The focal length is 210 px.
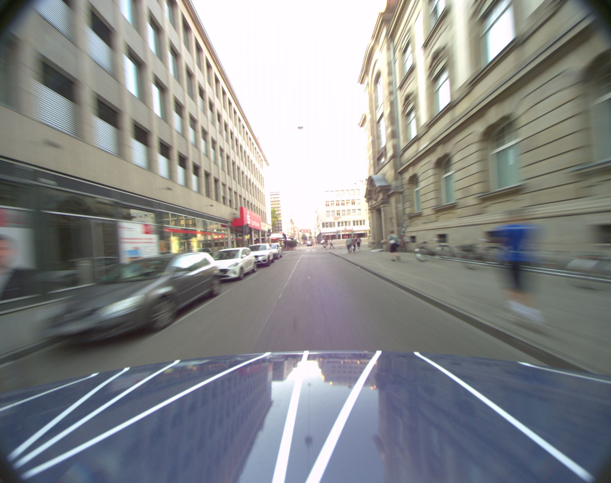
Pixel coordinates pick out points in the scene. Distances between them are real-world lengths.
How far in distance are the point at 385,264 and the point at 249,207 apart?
73.5ft

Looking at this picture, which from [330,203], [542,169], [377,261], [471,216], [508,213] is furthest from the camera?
[330,203]

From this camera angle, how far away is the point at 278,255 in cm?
2111

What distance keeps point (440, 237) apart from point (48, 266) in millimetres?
16414

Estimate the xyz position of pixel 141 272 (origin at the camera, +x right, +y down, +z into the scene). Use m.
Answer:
(-4.37, 0.77, 5.67)

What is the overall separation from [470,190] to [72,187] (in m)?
15.6

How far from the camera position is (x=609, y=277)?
4335 millimetres

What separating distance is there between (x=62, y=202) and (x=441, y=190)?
688 inches

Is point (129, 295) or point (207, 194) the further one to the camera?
point (207, 194)

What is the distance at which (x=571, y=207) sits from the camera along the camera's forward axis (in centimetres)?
612

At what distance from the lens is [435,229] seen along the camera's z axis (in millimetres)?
12479

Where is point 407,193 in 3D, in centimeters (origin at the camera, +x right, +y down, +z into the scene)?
(756, -374, 1602)

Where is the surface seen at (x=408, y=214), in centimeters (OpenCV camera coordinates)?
(771, -219, 1626)

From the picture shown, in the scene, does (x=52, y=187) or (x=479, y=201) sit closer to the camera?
(x=52, y=187)

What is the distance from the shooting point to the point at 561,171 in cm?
632

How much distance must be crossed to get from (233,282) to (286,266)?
5240 mm

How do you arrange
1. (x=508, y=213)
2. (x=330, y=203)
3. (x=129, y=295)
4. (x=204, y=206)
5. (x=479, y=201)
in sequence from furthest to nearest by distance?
(x=330, y=203) → (x=204, y=206) → (x=479, y=201) → (x=508, y=213) → (x=129, y=295)

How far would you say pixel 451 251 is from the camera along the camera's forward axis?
1084 centimetres

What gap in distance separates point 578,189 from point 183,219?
18088mm

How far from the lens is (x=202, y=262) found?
649 cm

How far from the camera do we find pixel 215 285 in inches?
266

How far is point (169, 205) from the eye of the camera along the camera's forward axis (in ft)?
39.7

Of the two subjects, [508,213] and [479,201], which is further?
[479,201]
